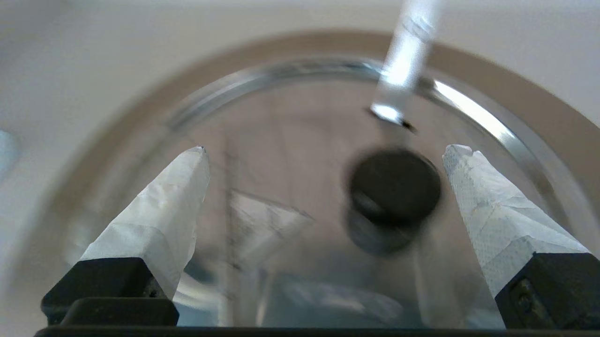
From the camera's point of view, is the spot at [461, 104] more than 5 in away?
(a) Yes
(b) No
(a)
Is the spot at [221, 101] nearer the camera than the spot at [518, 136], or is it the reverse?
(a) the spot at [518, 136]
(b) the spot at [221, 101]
(a)
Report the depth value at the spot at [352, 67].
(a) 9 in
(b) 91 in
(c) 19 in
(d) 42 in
(a)
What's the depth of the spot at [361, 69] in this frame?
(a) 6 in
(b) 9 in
(b)
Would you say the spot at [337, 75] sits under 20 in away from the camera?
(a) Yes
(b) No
(a)
